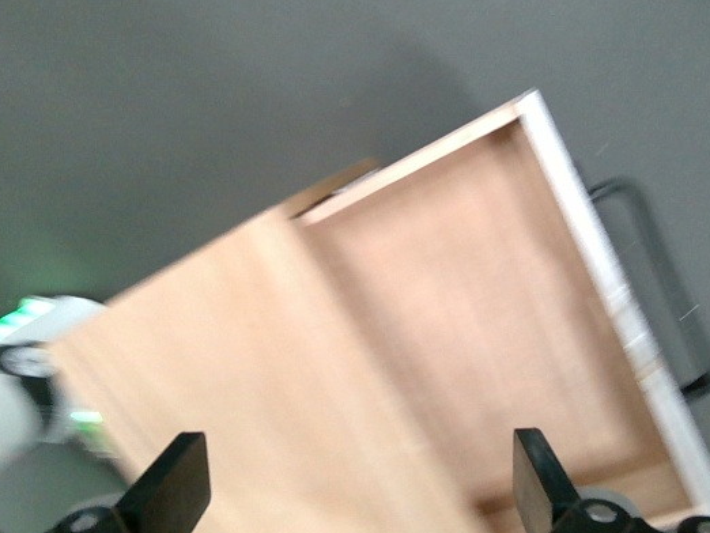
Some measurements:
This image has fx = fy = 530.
(1) Relative to my fingertips, how far to the side is the handle? I need it in mm.
Solution: Right: 210 mm.
(2) In the approach direction, what's the distance between the fingertips and the handle? I need it in mm.
Solution: 308 mm.
